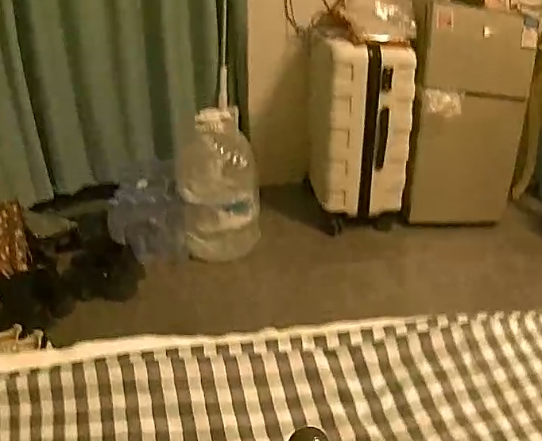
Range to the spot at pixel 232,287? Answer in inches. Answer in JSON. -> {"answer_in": 55.6}
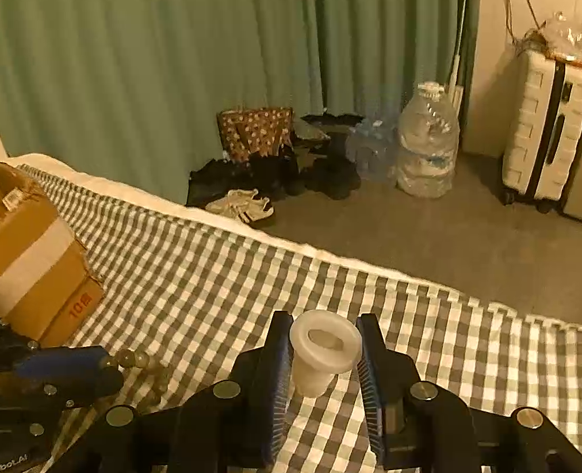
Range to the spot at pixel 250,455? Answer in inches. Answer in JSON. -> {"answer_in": 2.6}
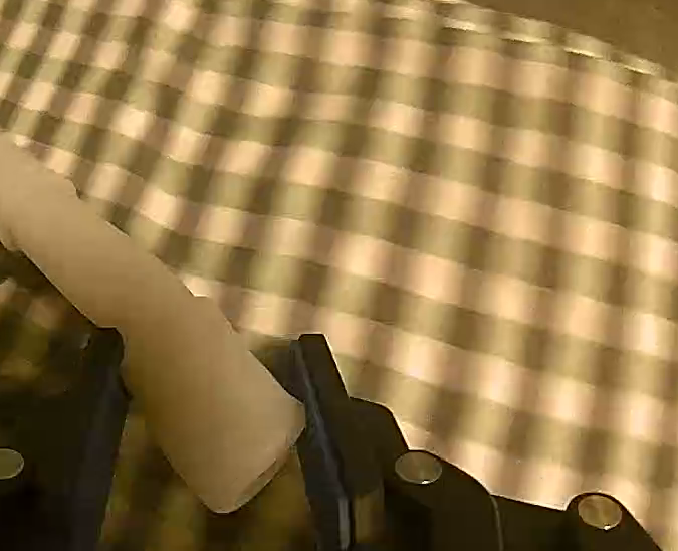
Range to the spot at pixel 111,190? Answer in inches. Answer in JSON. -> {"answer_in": 6.7}
